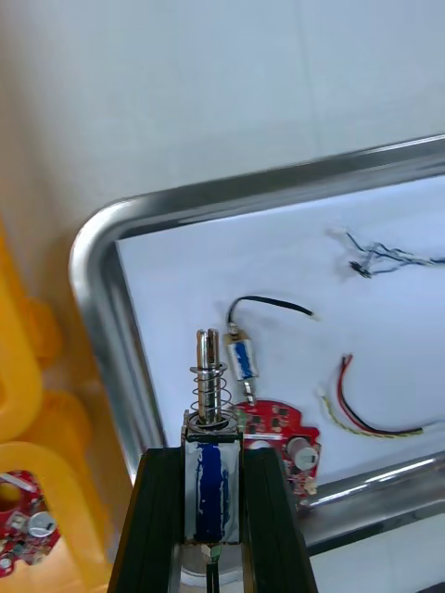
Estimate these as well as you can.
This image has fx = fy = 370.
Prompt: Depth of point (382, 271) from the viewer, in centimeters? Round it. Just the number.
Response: 25

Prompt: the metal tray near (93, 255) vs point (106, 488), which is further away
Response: point (106, 488)

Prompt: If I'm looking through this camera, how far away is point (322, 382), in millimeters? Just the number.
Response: 256

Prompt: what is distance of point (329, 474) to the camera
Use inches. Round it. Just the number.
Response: 11

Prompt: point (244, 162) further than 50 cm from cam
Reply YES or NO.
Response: NO

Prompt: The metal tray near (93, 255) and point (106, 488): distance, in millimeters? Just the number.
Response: 162

